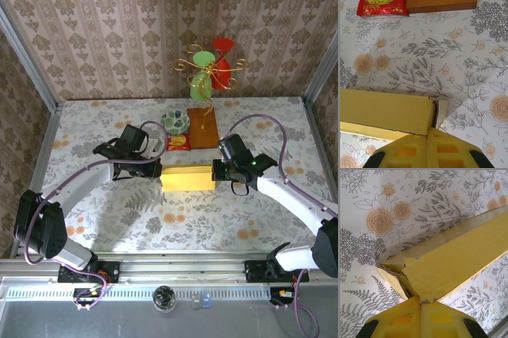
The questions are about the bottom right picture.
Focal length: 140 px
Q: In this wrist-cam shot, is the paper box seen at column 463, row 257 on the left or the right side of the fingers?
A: Right.
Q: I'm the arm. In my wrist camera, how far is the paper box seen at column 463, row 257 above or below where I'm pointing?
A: Up: 2.6 cm.
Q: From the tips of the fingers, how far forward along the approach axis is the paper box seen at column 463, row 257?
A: 2.0 cm.
